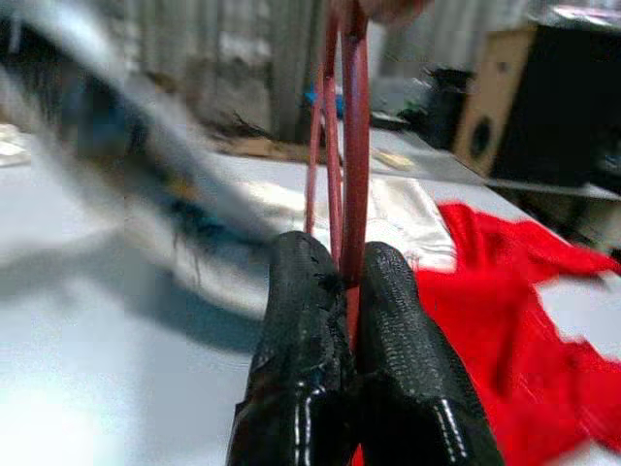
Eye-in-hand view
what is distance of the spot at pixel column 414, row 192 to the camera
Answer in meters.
0.432m

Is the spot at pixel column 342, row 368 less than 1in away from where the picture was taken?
no

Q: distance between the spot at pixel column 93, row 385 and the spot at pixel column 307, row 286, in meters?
0.254m

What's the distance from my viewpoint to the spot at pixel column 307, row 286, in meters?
0.070m

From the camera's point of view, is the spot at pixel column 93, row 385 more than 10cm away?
yes

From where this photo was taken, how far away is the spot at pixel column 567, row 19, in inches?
33.3in

